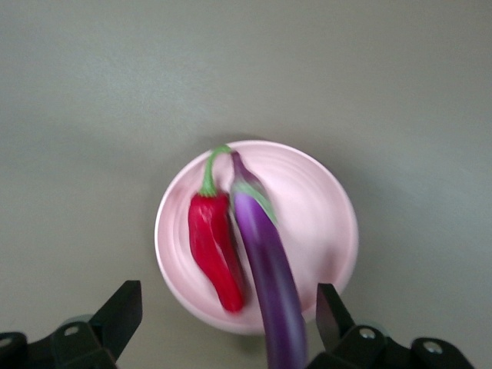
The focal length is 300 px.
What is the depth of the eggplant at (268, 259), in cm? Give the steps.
Actual size: about 3.4 cm
Edges: (250, 264), (286, 256)
Size in pixels = sqrt((286 - 250)^2 + (264 - 256)^2) = 37 px
Depth = focal length * actual size / size in pixels = 300 * 3.4 / 37 = 27.6 cm
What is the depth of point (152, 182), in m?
0.311
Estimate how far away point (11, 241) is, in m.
0.324
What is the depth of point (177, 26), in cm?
28.3
